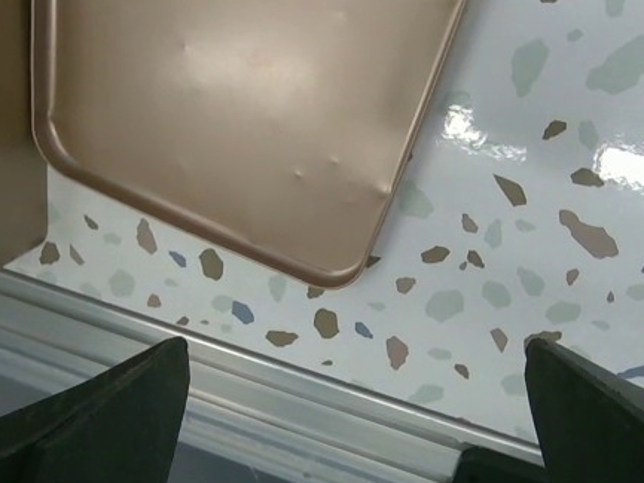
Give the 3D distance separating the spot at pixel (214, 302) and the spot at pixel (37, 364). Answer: 158 mm
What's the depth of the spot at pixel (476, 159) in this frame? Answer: 254 mm
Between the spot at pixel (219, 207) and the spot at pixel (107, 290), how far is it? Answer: 104 mm
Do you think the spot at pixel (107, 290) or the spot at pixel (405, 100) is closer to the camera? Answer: the spot at pixel (405, 100)
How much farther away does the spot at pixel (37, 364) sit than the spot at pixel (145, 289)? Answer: 56 mm
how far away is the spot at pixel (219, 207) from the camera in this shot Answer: 307 mm
